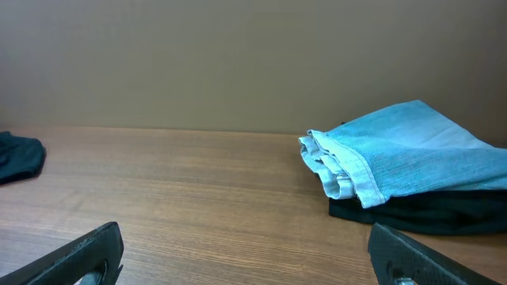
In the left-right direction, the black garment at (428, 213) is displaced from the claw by 23.4 cm to the right.
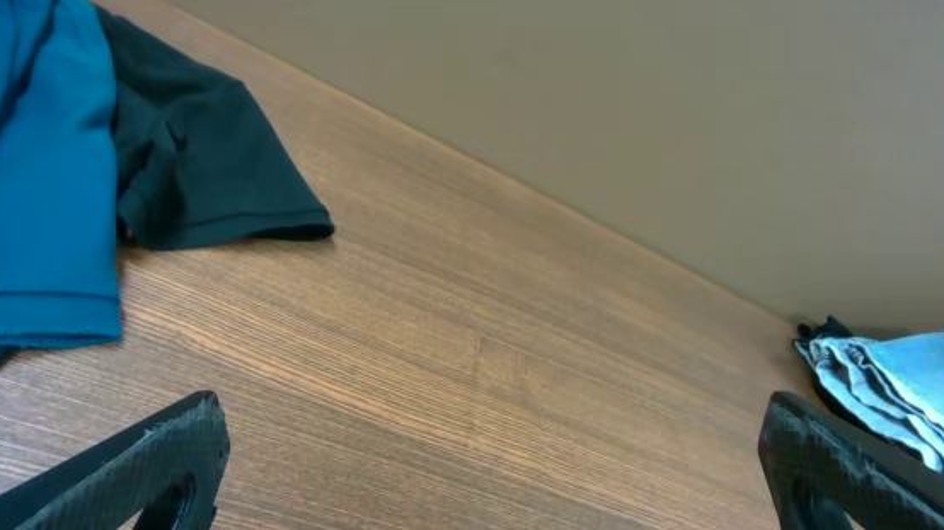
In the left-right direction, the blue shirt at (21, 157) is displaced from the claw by 23.9 cm to the left.
